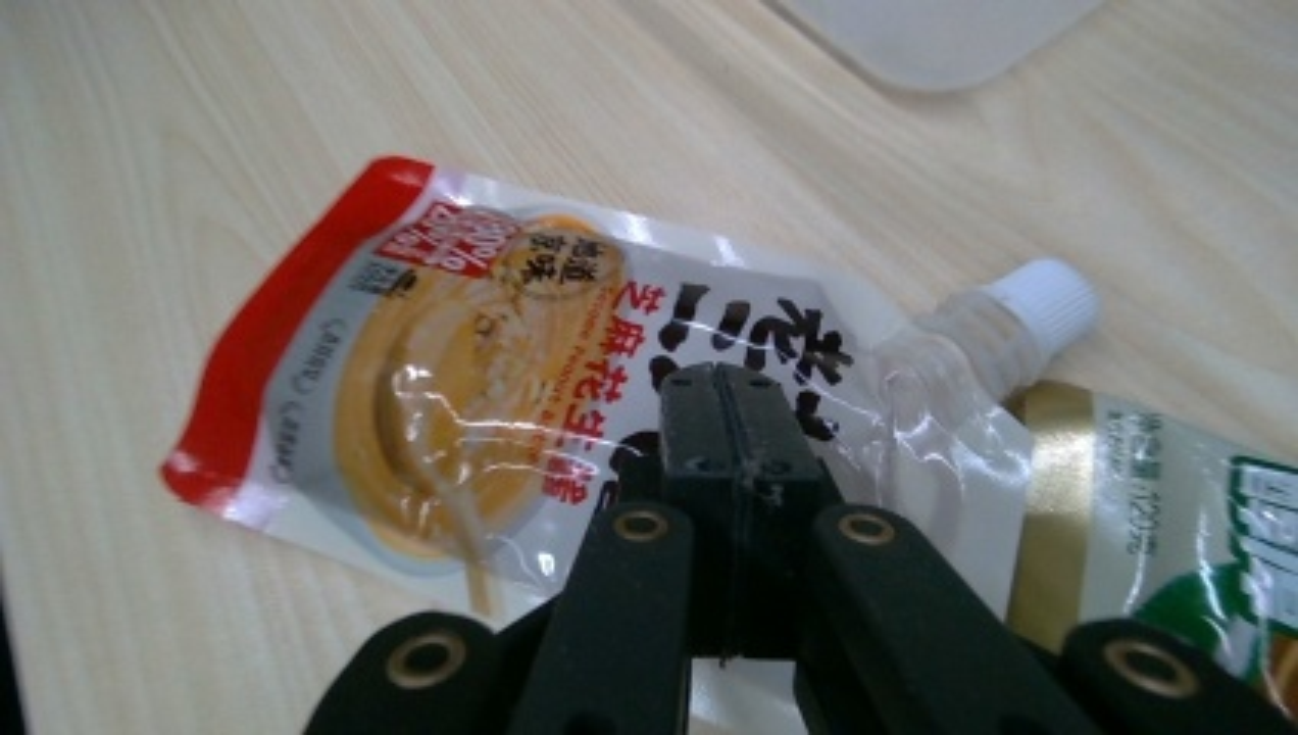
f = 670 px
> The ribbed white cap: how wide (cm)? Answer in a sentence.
The ribbed white cap is approximately 1.6 cm in width.
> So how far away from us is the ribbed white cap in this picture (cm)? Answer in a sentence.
From where the picture was taken, the ribbed white cap is about 12.1 cm away.
